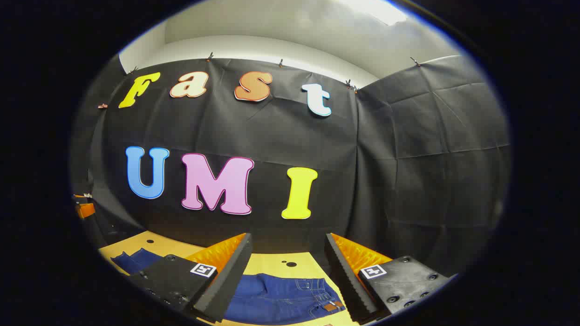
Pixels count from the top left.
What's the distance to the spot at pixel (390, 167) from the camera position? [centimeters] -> Roughly 67.0 centimeters.
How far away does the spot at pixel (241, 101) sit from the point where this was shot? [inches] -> Roughly 27.4 inches.
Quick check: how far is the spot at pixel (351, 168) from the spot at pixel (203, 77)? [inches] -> Roughly 42.7 inches.
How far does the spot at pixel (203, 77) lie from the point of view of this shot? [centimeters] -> Roughly 61.9 centimeters.
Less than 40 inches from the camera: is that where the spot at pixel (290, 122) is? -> Yep.
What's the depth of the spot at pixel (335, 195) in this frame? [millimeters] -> Roughly 795 millimeters.
